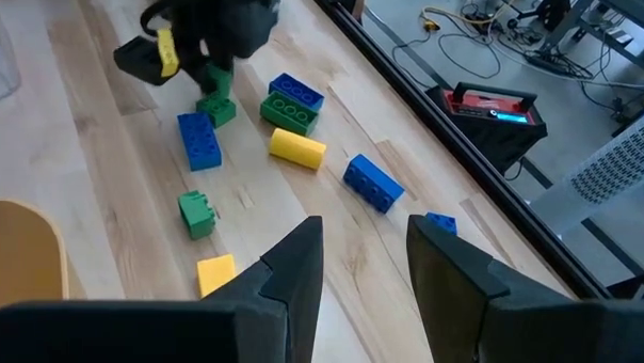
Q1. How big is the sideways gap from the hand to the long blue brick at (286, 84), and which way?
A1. left by 0.067 meters

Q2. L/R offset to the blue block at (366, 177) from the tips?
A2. right by 0.029 meters

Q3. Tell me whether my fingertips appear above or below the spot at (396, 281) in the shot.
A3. above

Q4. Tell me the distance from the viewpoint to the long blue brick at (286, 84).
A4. approximately 0.443 meters

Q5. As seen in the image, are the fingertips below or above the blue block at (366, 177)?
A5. below

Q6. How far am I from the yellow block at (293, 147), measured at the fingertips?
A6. approximately 0.282 meters

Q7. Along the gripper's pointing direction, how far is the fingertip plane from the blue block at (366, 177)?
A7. approximately 0.251 meters

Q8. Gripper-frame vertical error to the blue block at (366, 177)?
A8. down by 0.080 meters

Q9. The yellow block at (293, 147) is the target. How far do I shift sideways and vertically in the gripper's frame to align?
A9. left by 0.050 meters; down by 0.053 meters

